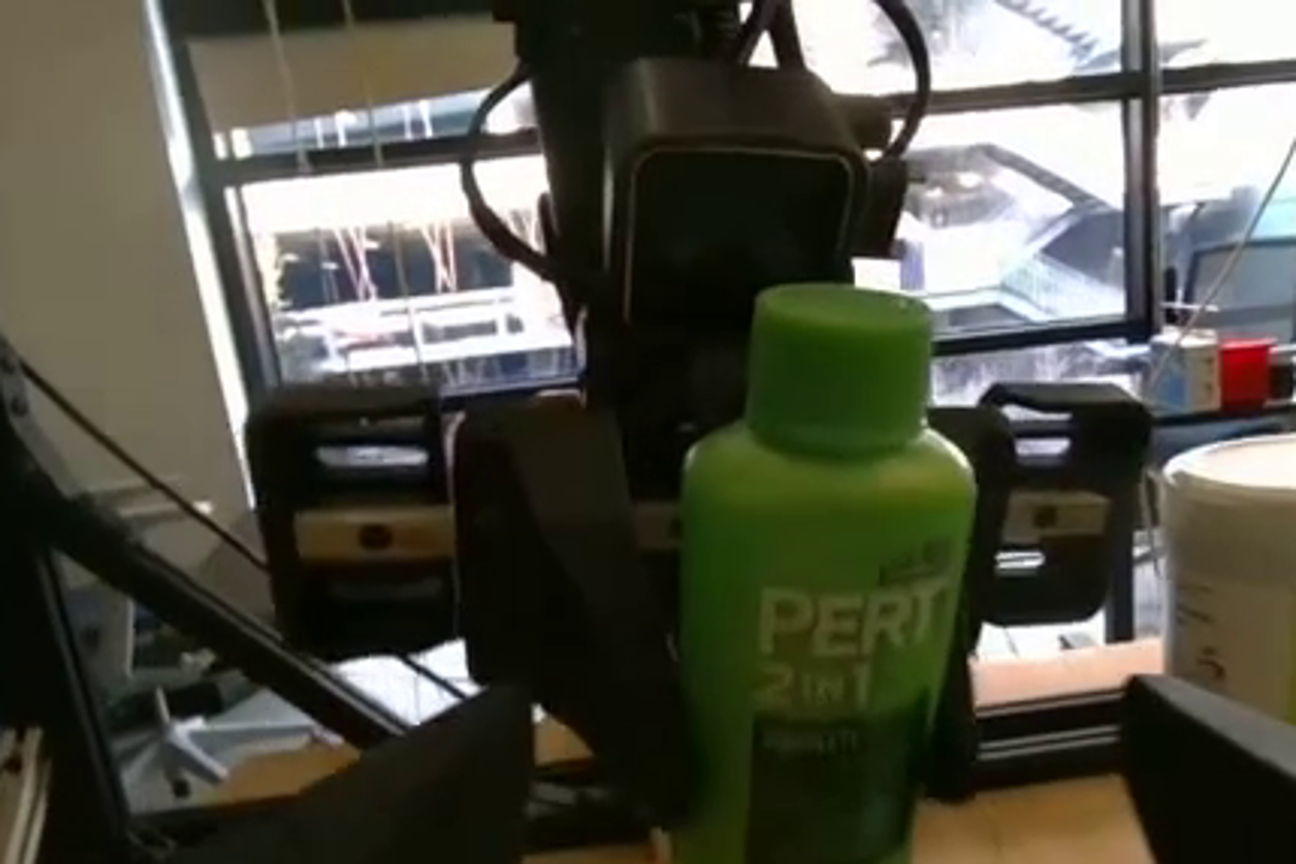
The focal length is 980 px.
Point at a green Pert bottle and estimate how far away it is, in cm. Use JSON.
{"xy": [826, 484], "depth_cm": 11.4}
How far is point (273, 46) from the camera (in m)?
2.730
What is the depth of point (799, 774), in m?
0.127
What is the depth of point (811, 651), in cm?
12.0
